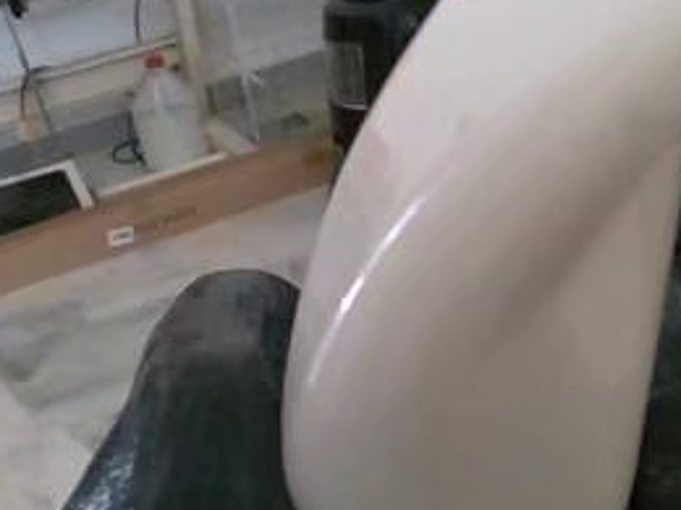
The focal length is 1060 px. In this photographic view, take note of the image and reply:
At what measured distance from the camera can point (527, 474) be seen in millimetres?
58

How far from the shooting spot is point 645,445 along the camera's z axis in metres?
0.068

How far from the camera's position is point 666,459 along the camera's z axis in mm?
66

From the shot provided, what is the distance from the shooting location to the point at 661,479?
2.57 inches

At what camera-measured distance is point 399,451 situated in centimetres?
5.8
